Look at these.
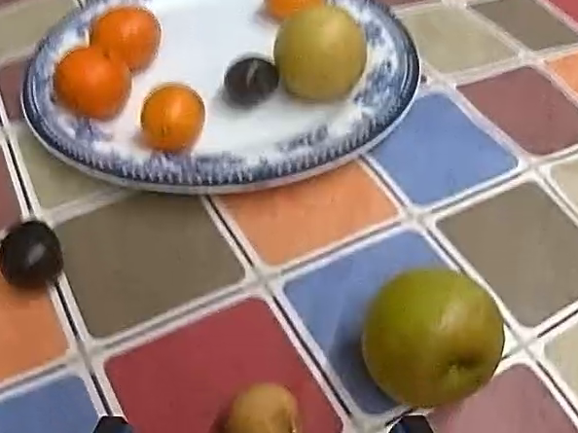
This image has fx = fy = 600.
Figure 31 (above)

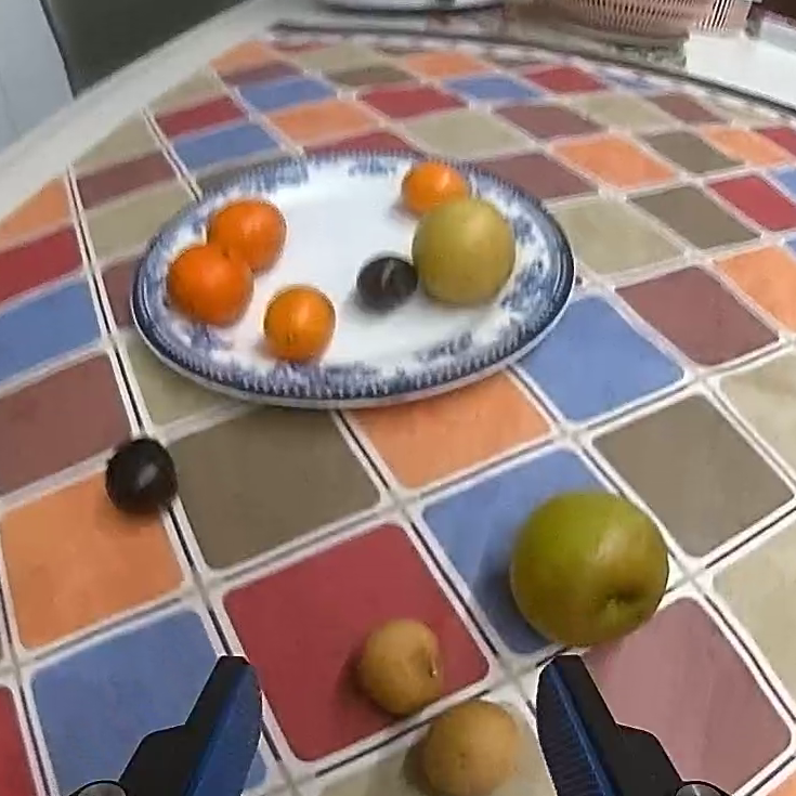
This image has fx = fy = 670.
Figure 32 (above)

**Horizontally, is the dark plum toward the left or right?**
left

